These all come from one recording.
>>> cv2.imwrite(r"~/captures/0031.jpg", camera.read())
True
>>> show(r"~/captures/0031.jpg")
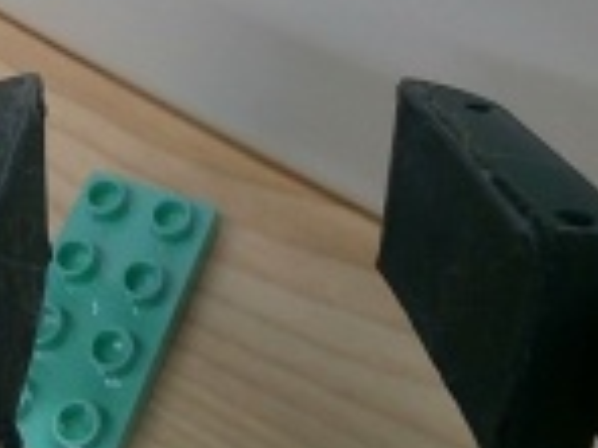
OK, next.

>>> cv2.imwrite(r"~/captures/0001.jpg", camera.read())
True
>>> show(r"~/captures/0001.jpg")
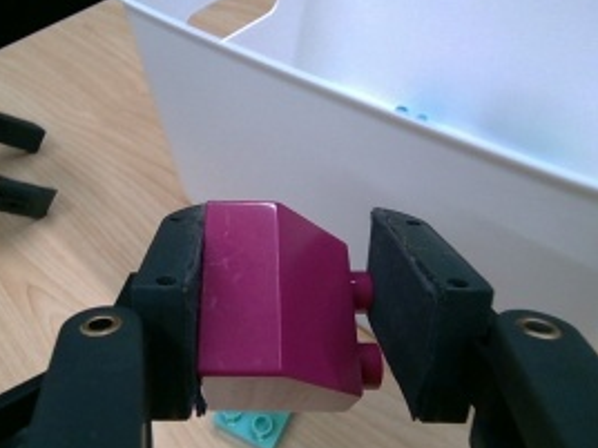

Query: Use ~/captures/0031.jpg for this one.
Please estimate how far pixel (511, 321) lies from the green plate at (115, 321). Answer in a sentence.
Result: Pixel (511, 321) and the green plate at (115, 321) are 116 mm apart.
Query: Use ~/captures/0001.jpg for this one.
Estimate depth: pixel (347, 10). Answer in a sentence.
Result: Pixel (347, 10) is at a depth of 344 mm.
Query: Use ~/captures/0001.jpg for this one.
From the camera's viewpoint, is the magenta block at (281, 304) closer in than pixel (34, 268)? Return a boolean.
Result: True
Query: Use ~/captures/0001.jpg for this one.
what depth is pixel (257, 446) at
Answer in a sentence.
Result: Looking through the camera, pixel (257, 446) is about 219 mm away.
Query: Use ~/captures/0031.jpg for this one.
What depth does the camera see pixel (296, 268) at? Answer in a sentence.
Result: The camera sees pixel (296, 268) at a depth of 200 mm.
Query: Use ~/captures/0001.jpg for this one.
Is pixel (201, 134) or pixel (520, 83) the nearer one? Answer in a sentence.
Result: Between pixel (201, 134) and pixel (520, 83), the one that comes first in depth is pixel (201, 134).
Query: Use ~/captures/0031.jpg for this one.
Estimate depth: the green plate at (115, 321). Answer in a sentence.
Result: Measured from the camera, the green plate at (115, 321) is 183 mm away.
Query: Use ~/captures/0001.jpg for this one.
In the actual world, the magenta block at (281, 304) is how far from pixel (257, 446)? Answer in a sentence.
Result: Going straight from the magenta block at (281, 304) to pixel (257, 446) covers 161 mm.
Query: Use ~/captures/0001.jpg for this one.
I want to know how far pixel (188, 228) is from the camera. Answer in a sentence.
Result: As far as I can tell, pixel (188, 228) is 92 mm from the camera.
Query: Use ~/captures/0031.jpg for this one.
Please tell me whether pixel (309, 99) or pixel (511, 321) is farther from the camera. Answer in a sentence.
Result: Comparing pixel (309, 99) with pixel (511, 321), the object at greater depth is pixel (309, 99).
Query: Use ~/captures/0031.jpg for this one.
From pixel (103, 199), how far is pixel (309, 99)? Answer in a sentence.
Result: Going straight from pixel (103, 199) to pixel (309, 99) covers 55 mm.
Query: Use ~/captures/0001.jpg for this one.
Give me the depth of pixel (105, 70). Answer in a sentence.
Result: The camera is separated from pixel (105, 70) by 458 mm.
